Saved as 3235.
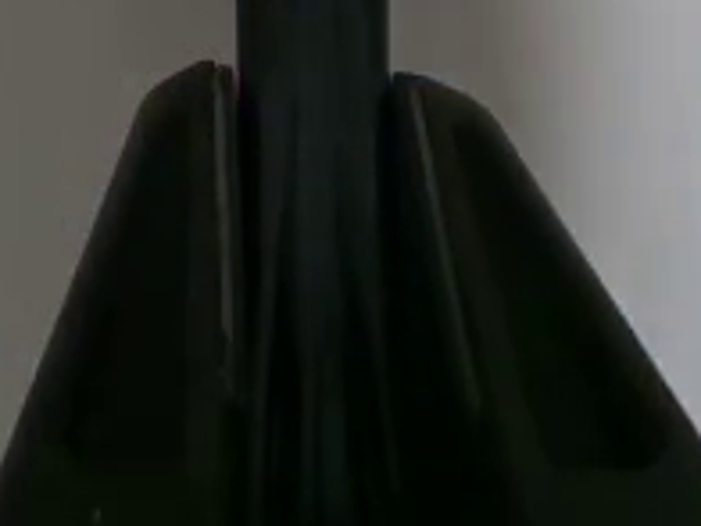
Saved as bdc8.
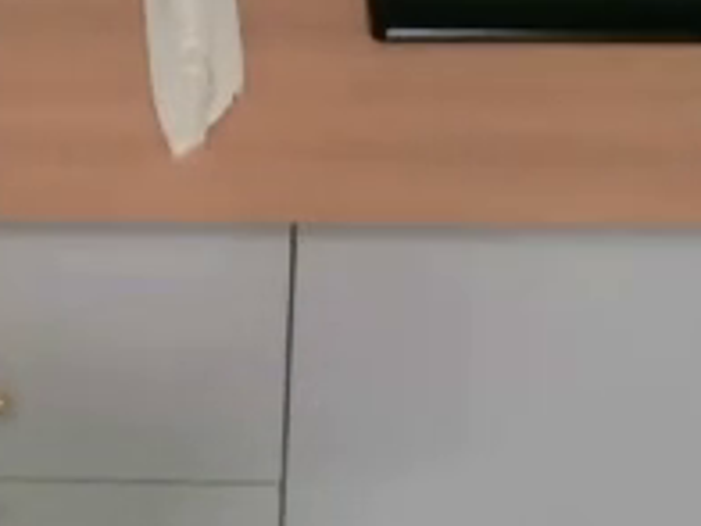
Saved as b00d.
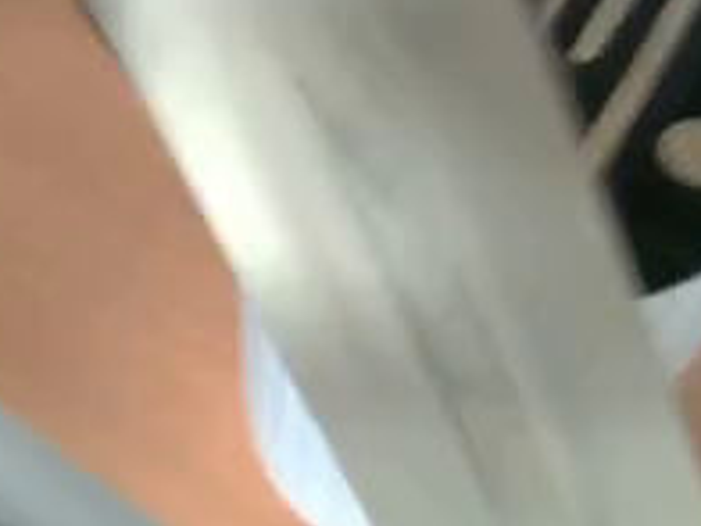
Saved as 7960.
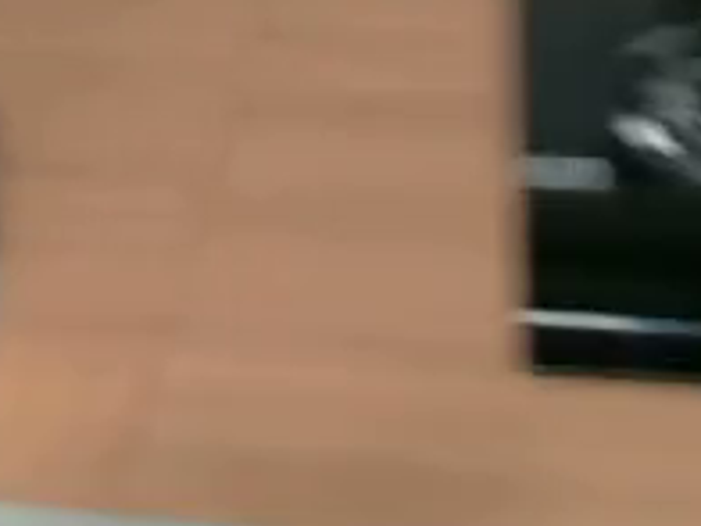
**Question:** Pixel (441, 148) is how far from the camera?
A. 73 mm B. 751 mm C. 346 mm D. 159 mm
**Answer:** B.

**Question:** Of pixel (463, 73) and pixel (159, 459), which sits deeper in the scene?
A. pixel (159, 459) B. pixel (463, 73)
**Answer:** B.

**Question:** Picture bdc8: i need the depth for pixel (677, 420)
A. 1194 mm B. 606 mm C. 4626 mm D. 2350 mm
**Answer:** B.

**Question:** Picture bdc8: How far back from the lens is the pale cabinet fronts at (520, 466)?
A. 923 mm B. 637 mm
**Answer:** B.

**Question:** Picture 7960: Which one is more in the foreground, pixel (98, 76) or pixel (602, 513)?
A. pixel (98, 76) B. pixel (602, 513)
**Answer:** B.

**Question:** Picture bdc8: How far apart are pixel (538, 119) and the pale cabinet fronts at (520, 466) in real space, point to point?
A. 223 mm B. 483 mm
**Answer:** A.

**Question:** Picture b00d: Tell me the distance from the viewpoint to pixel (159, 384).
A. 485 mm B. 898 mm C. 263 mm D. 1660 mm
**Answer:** A.

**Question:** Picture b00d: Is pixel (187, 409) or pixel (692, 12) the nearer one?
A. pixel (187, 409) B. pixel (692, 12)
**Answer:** B.

